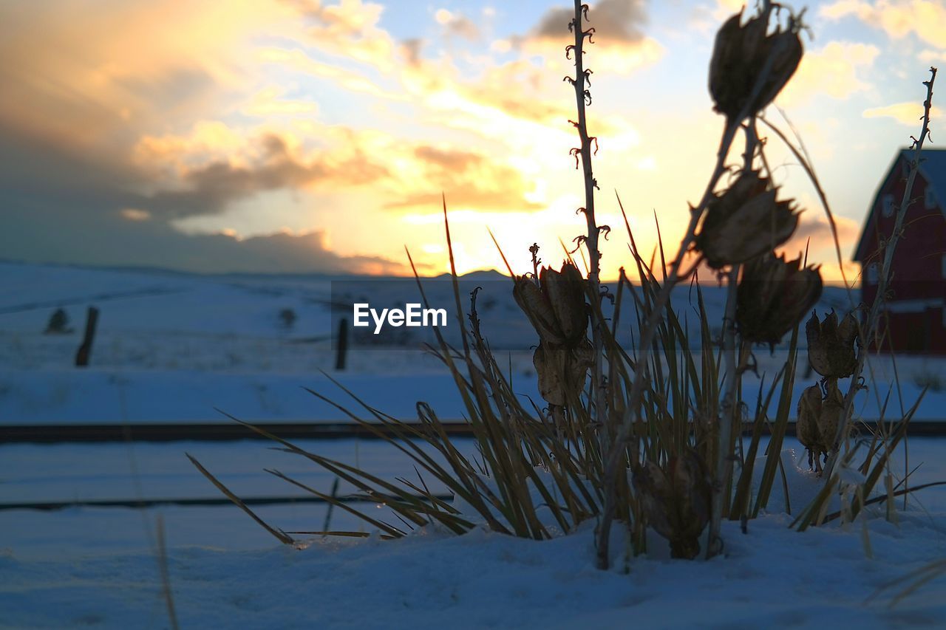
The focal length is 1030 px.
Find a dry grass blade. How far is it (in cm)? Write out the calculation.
Pixel: (240, 504)
Edge pixels: (185, 454), (290, 544)
Size in pixels = sqrt((290 - 185)^2 + (544 - 454)^2) = 138 px
Real size: about 8.1 cm
Depth = focal length * real size / size in pixels = 1030 * 8.1 / 138 = 60.5 cm
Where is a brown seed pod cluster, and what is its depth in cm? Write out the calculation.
Pixel: (558, 329)
Edge pixels: (549, 266), (564, 405)
Size in pixels = sqrt((564 - 549)^2 + (405 - 266)^2) = 140 px
Real size: about 7.3 cm
Depth = focal length * real size / size in pixels = 1030 * 7.3 / 140 = 53.7 cm
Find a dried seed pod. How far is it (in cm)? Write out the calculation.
Pixel: (676, 501)
Edge pixels: (671, 457), (688, 558)
Size in pixels = sqrt((688 - 671)^2 + (558 - 457)^2) = 102 px
Real size: about 4.8 cm
Depth = focal length * real size / size in pixels = 1030 * 4.8 / 102 = 48.5 cm
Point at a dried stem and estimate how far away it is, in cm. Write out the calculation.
Pixel: (729, 385)
Edge pixels: (710, 555), (752, 117)
Size in pixels = sqrt((752 - 710)^2 + (555 - 117)^2) = 440 px
Real size: about 20.2 cm
Depth = focal length * real size / size in pixels = 1030 * 20.2 / 440 = 47.3 cm
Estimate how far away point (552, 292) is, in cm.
52.8
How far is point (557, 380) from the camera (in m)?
0.57
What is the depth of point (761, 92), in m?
0.44
